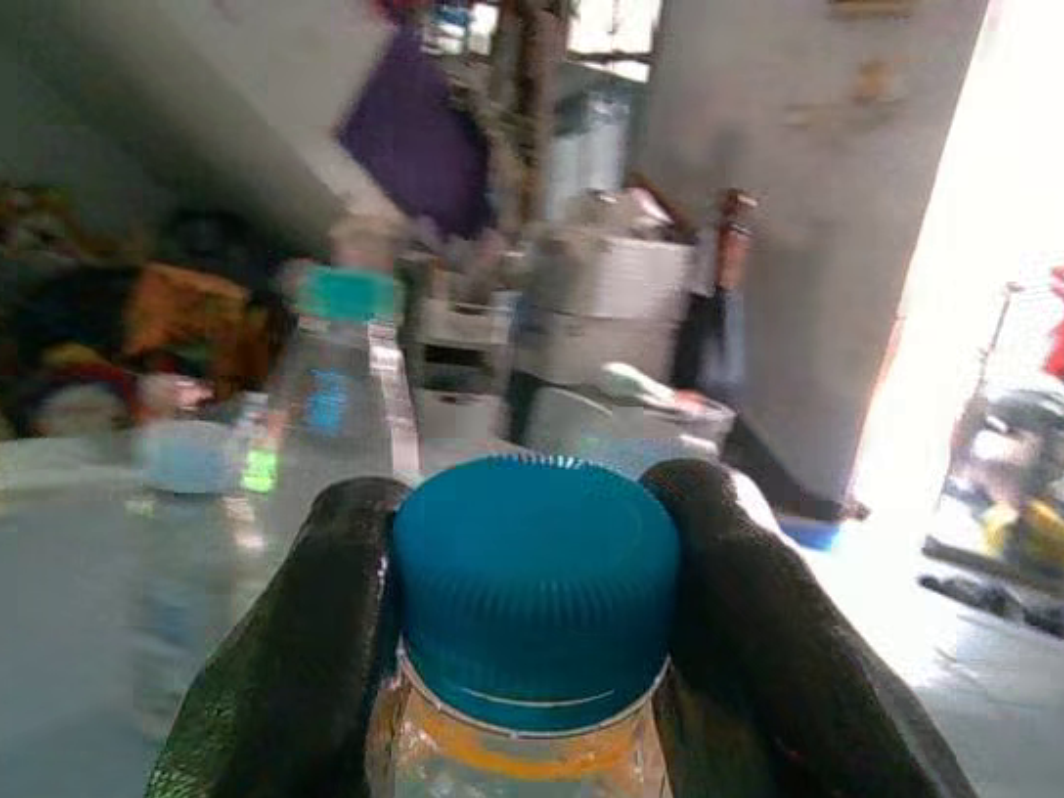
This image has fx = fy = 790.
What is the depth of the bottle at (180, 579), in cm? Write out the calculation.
Physical size ~ 4.1 cm
Opposite edges: (138, 579), (236, 580)
Size in the image = sqrt((236 - 138)**2 + (580 - 579)**2) = 98 px
Distance = focal length * physical size / size in the image = 790 * 4.1 / 98 = 33.1 cm
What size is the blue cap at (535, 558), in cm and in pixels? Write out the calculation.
Physical size ~ 3.0 cm
Opposite edges: (535, 456), (535, 730)
Size in the image = 730 - 456 = 274 px
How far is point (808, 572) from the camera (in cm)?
7.3
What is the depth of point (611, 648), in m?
0.07
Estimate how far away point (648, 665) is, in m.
0.08
